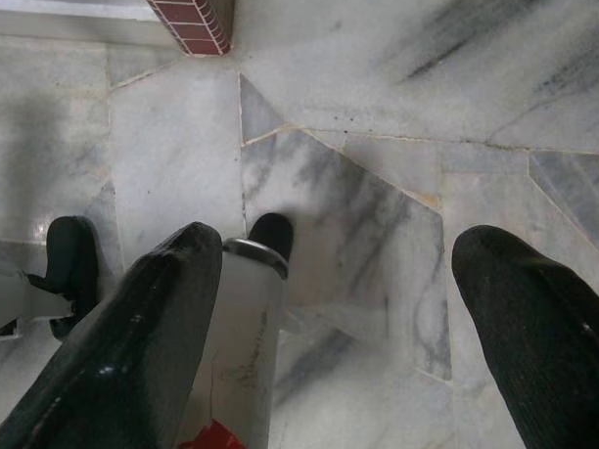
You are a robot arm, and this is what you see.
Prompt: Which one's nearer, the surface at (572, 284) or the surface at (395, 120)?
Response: the surface at (572, 284)

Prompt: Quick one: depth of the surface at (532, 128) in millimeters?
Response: 622 millimetres

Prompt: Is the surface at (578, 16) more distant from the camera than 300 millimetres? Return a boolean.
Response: true

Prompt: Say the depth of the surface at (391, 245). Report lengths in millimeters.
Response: 633 millimetres

